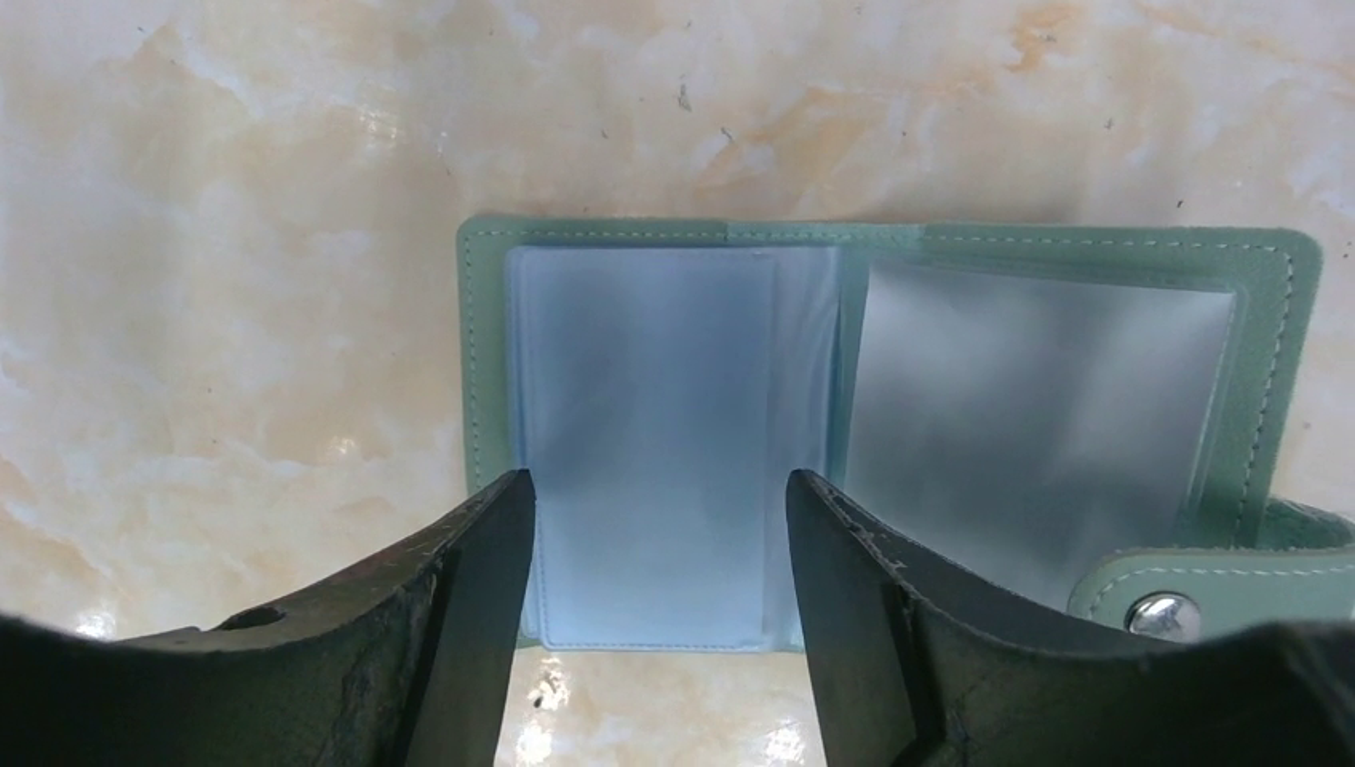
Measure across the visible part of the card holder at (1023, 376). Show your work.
True size ~ 17.7 cm
Edges: (467, 432), (1277, 444)
Apparent size = sqrt((1277 - 467)**2 + (444 - 432)**2) = 810 px
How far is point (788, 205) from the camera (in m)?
0.148
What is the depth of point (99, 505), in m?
0.175
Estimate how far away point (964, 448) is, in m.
0.141
